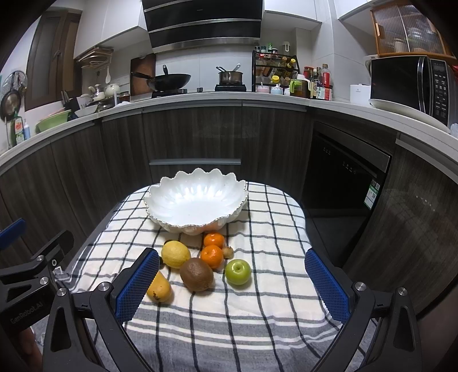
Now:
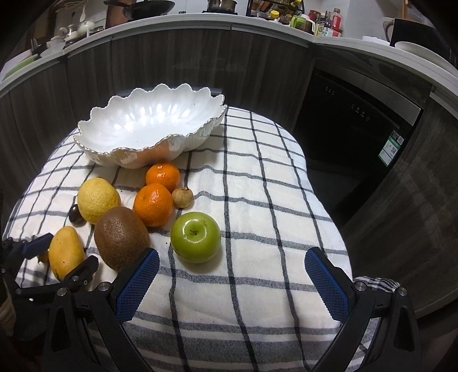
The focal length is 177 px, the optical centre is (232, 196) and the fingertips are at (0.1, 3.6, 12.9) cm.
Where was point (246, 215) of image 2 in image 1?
[264, 260]
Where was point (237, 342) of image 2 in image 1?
[261, 325]
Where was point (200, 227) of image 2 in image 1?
[241, 266]
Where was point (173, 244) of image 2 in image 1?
[227, 275]
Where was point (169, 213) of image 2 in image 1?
[221, 261]
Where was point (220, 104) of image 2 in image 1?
[244, 188]
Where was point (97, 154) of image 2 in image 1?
[169, 225]
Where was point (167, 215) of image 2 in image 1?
[220, 262]
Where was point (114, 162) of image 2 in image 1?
[181, 231]
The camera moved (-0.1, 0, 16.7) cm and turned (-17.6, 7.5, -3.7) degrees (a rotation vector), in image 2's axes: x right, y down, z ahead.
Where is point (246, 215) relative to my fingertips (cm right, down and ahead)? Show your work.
In image 1: (264, 260)
Lens distortion: too large to triangulate
Depth by eye ≈ 21.7 cm
Right of the camera = (x - centre x) · depth / focal length = (246 - 232) · 21.7 / 177 = 1.7 cm
Down from the camera = (y - centre y) · depth / focal length = (215 - 196) · 21.7 / 177 = 2.3 cm
Offset = (right, down, depth) - fingertips = (1.7, 2.3, 21.7) - (0.1, 3.6, 12.9) = (1.6, -1.3, 8.8) cm
Between the fingers? no
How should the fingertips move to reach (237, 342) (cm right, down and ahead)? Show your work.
In image 1: (261, 325)
Lens distortion: large, but it has little effect on this depth
With the camera's turn undone = (261, 325) rotated by (17.6, -7.5, 3.7) degrees = (229, 255)
Parallax in y = 255 - 342 = -87 px
Pixels from centre = 255 - 196 = 59 px
Depth = (focal length · move down - pixels from centre · move ahead) / parallax = (177 · 0 - 59 · 16.7) / (-87) = (0 - 985.3) / (-87) = -985.3 / (-87) = 11.3 cm
Right of the camera ≈ 0.4 cm
Down from the camera ≈ 12.6 cm
Offset = (right, down, depth) - fingertips = (0.4, 12.6, 11.3) - (0.1, 3.6, 12.9) = (0.3, 9.0, -1.6) cm
Between the fingers? no
